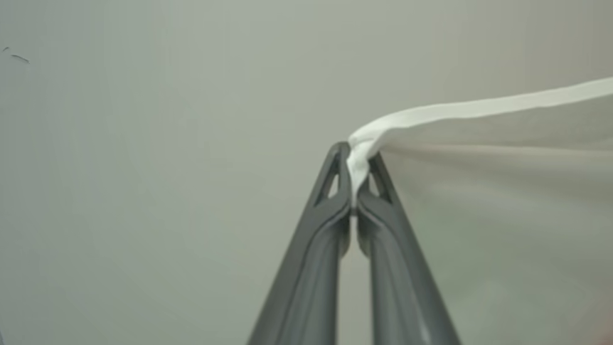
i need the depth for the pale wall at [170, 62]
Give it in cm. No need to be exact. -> Around 39 centimetres
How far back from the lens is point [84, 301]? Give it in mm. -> Around 450 millimetres
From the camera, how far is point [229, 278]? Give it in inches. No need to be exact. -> Around 16 inches
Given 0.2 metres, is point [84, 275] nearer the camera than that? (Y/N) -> N
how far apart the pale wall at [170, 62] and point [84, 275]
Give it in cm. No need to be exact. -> Around 27 centimetres
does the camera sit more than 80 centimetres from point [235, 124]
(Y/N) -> N
